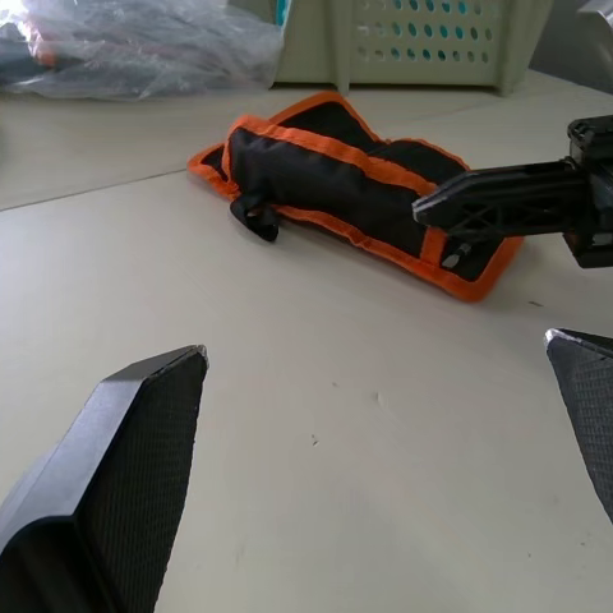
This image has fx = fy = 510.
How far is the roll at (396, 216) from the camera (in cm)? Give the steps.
True size ≈ 17.5 cm
Opposite edges: (231, 130), (502, 271)
Size in the image = √((502 - 231)² + (271 - 130)²) = 305 px
Distance = focal length × true size / size in the image = 510 × 17.5 / 305 = 29.3 cm
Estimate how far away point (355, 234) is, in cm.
27.8
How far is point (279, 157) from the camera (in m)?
0.281
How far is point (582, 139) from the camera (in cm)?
20.7
